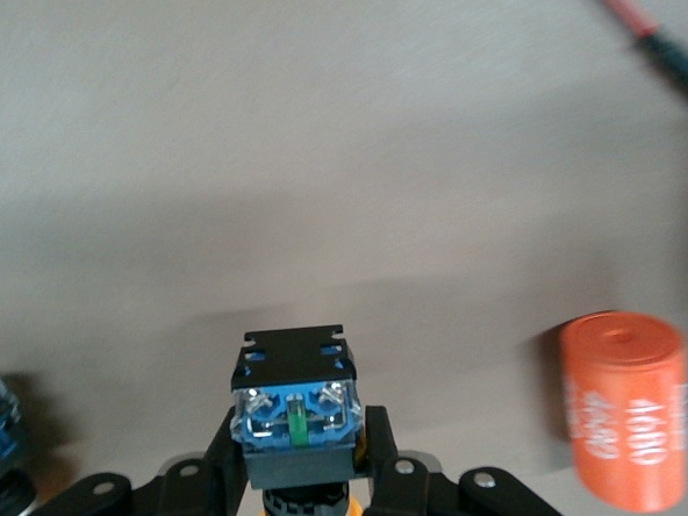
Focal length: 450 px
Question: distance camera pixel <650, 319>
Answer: 20.7 cm.

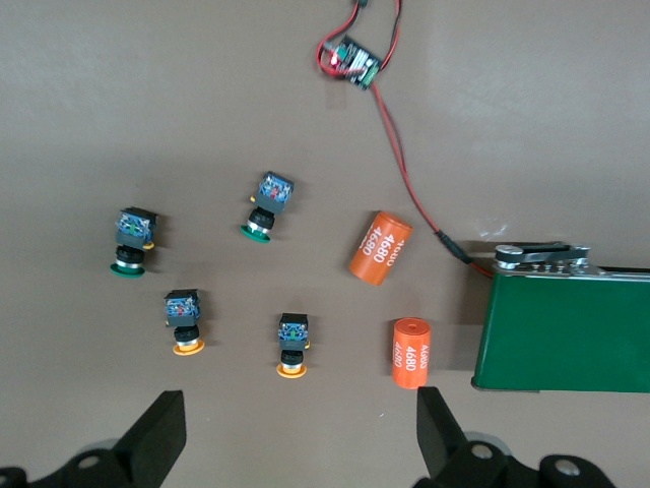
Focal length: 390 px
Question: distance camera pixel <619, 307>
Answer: 44.9 cm.

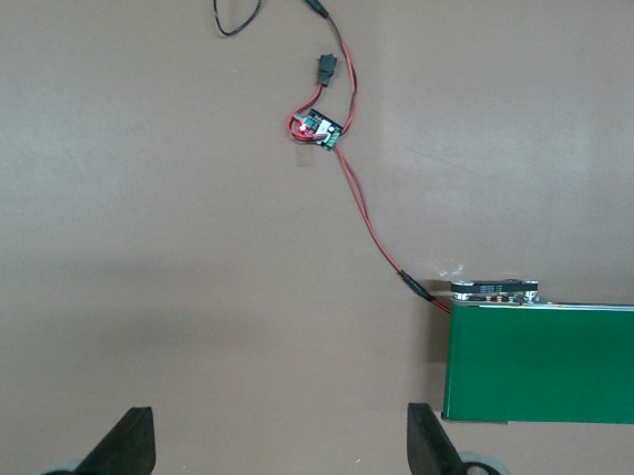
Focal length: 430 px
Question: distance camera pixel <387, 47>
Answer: 56.3 cm.

